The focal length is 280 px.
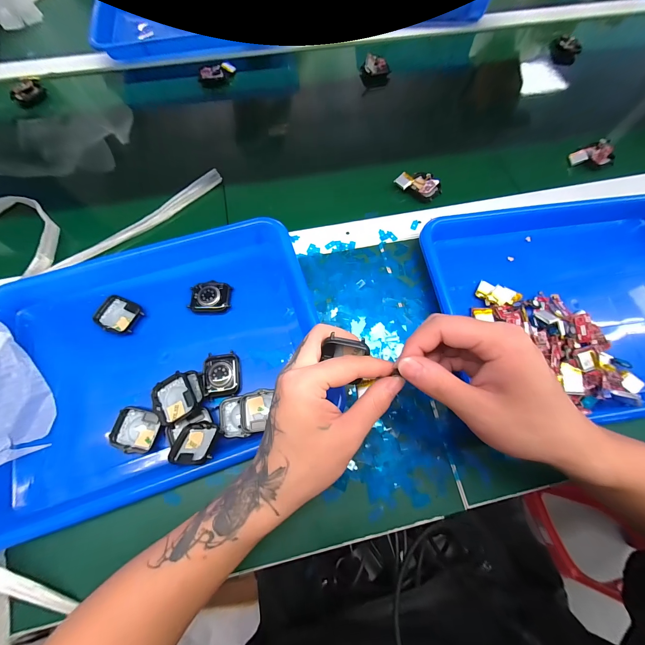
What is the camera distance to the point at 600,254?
0.410 meters

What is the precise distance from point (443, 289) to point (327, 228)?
16.5 cm

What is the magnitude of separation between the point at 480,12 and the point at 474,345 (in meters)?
0.703

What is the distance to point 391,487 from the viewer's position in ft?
0.887

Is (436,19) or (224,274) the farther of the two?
(436,19)

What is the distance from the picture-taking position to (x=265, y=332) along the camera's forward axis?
31.7 cm

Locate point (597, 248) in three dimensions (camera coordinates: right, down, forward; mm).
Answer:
(406, -109, 411)

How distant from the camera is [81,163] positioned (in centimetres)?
66.5

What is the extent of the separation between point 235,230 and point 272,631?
521mm

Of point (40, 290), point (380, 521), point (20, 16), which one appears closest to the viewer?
point (380, 521)

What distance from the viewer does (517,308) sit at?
0.985 ft

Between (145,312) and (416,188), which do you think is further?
(416,188)

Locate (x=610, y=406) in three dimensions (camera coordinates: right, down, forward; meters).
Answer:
(0.294, 0.085, 0.284)

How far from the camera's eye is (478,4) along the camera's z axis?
0.508 m

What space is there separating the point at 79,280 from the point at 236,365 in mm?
206

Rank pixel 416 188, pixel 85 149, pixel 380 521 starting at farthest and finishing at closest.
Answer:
1. pixel 85 149
2. pixel 416 188
3. pixel 380 521

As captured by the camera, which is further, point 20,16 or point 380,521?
point 20,16

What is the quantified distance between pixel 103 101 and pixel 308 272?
749 mm

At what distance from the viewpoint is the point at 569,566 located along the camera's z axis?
2.355ft

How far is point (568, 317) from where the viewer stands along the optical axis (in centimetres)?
30.0

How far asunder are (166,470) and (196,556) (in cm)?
9.8

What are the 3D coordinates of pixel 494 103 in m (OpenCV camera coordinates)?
(0.605, -0.769, 0.980)

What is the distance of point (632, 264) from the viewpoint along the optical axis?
15.01 inches
